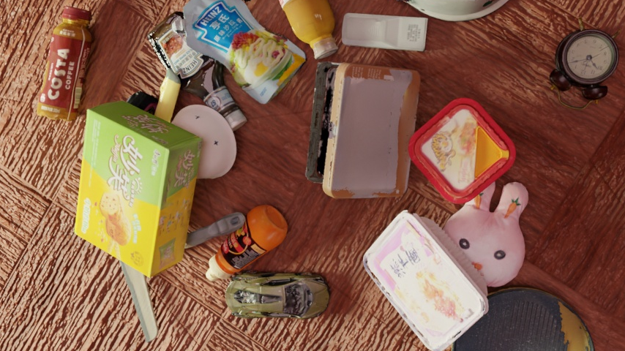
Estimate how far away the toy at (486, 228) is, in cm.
95.5
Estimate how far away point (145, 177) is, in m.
0.928
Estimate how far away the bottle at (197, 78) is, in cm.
101.9
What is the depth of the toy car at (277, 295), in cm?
101.0
